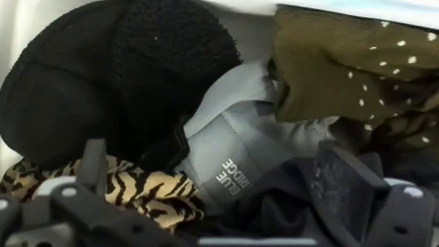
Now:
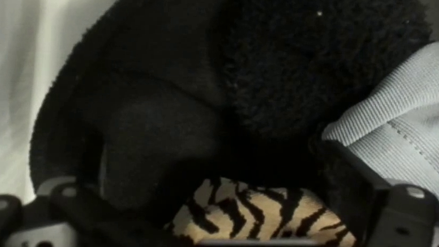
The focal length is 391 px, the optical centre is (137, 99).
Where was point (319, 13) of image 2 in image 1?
[155, 38]
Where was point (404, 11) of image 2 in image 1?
[208, 39]
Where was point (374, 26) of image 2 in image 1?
[188, 47]
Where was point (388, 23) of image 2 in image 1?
[197, 45]
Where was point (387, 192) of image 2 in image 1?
on the gripper
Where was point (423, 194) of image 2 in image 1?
on the gripper
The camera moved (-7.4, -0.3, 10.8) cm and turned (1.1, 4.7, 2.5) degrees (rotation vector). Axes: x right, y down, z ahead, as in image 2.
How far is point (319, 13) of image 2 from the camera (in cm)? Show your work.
Match in image 1: (155, 38)
Lens distortion: small
With the camera's turn undone = (155, 38) rotated by (-1.1, -4.7, -2.5) degrees = (120, 46)
Disparity in x = 120 − 319 = -199 px
Pixels from centre = 120 − 137 = -17 px
Depth = (focal length × move right − pixels from centre × move ahead) ÷ disparity = (391 × (-7.4) − (-17) × 10.8) ÷ (-199) = (-2893.4 − (-183.6)) ÷ (-199) = -2709.8 ÷ (-199) = 13.6 cm
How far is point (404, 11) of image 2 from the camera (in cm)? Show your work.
Match in image 1: (208, 39)
Lens distortion: small
With the camera's turn undone = (208, 39) rotated by (-1.1, -4.7, -2.5) degrees = (173, 45)
Disparity in x = 173 − 404 = -231 px
Pixels from centre = 173 − 137 = 36 px
Depth = (focal length × move right − pixels from centre × move ahead) ÷ disparity = (391 × (-7.4) − 36 × 10.8) ÷ (-231) = (-2893.4 − 388.8) ÷ (-231) = -3282.2 ÷ (-231) = 14.2 cm
